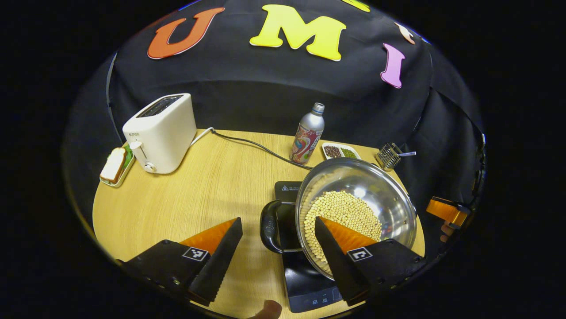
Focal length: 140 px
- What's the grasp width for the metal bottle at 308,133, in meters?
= 0.057
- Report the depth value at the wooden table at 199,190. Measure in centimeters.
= 26.1
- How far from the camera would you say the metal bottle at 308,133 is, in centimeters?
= 31.1
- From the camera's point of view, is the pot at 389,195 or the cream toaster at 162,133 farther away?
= pot
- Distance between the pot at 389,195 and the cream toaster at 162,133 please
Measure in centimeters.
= 49.1
